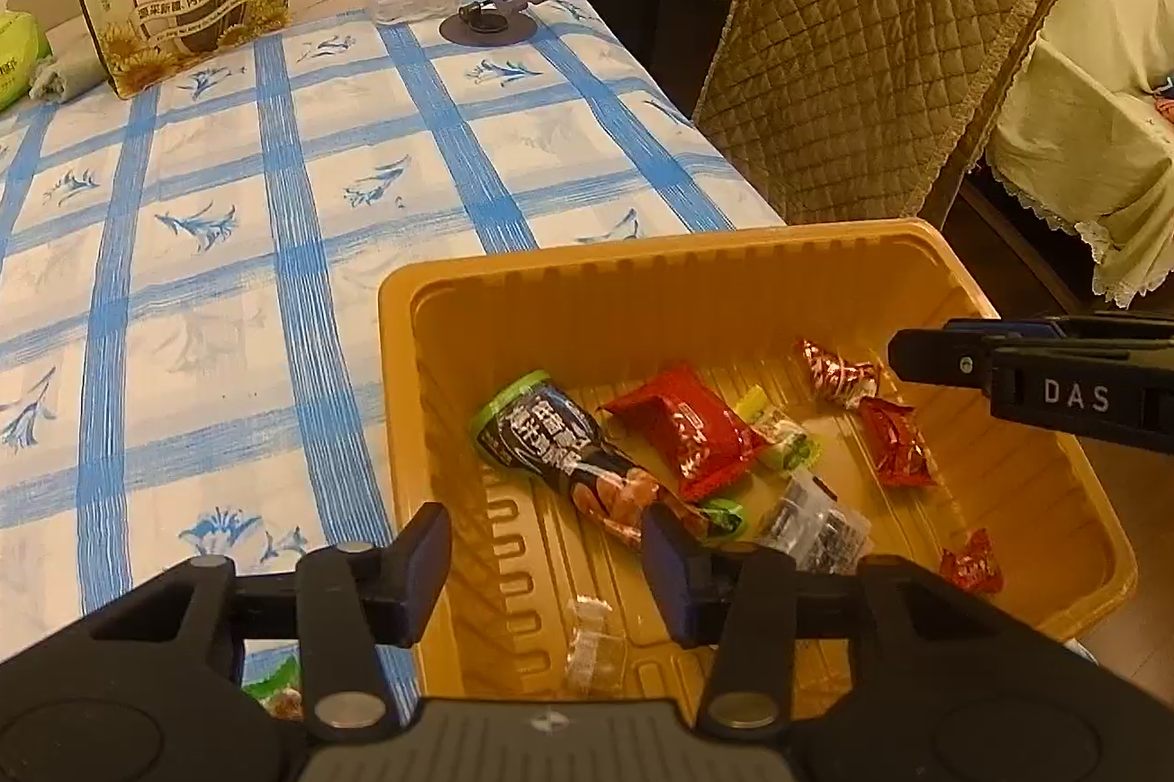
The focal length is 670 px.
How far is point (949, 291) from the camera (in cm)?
28.7
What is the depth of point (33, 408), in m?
0.288
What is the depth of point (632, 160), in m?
0.433
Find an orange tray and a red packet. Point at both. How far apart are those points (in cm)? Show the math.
Orange tray: at (602, 315), depth ≈ 29.1 cm
Red packet: at (678, 412), depth ≈ 27.0 cm
Difference across the image ≈ 5.0 cm
Depth difference = 29.1 - 27.0 = 2.1 cm
Total distance = √(difference across the image² + depth difference²) = √(5.0² + 2.1²) = 5.4 cm
